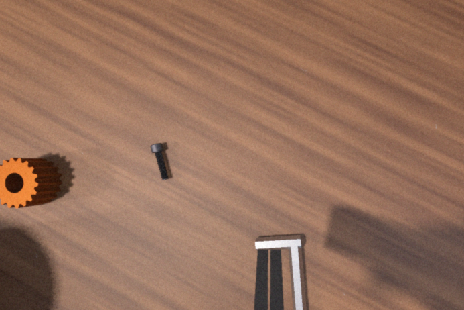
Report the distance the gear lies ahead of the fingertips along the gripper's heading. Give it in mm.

61 mm.

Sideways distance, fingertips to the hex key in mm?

Right: 12 mm.

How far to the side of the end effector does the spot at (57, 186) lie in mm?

Left: 113 mm.

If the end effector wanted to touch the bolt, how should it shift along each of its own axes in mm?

Left: 56 mm, up: 22 mm, forward: 72 mm.

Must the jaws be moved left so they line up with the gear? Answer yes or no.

Yes.

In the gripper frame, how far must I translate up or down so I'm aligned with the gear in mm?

Up: 14 mm.

